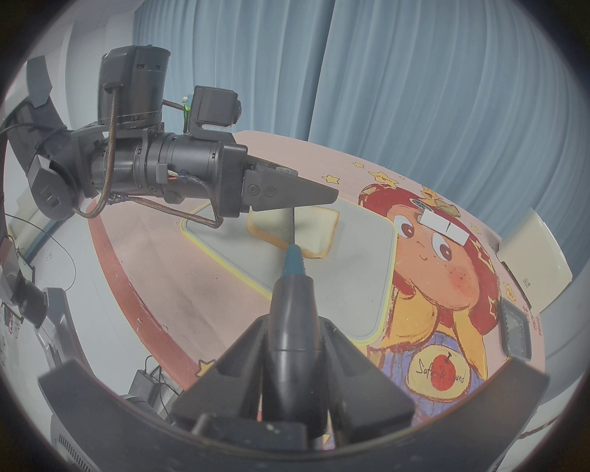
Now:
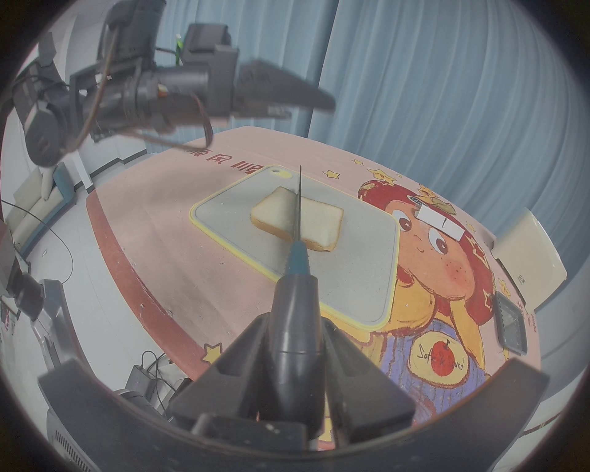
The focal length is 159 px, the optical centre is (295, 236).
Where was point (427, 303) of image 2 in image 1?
[429, 315]
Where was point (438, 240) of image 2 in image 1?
[442, 245]
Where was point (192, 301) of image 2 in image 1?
[186, 316]
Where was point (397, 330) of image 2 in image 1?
[396, 346]
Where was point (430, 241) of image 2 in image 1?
[433, 248]
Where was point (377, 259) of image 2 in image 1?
[377, 270]
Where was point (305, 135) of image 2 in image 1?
[305, 138]
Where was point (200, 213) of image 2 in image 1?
[192, 225]
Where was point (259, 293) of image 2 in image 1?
[253, 309]
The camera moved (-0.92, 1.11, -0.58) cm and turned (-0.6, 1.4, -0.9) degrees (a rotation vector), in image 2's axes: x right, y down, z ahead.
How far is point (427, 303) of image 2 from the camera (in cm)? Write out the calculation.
In image 1: (429, 315)
Lens distortion: too large to triangulate
Estimated depth ≈ 14.5 cm
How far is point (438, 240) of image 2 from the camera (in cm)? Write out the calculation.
In image 1: (442, 245)
Lens distortion: too large to triangulate
Estimated depth ≈ 23.0 cm
